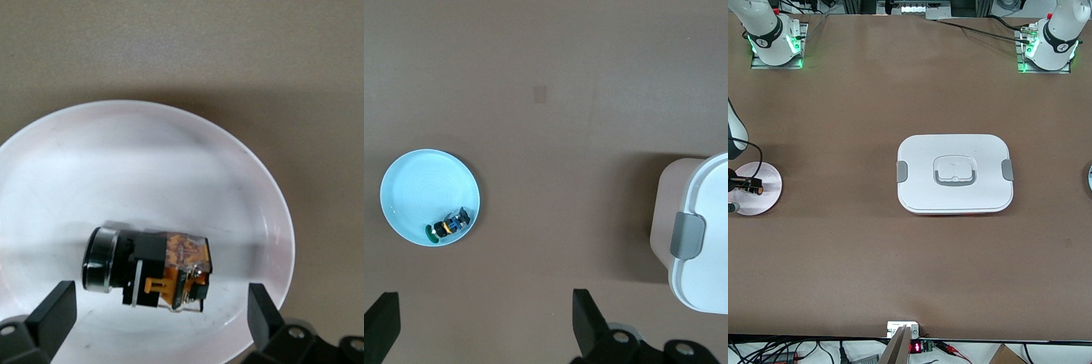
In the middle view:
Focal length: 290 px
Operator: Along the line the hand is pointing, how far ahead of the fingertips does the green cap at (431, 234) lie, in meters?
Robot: Roughly 0.367 meters.
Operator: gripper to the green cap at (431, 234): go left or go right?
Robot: It's left for the green cap at (431, 234).
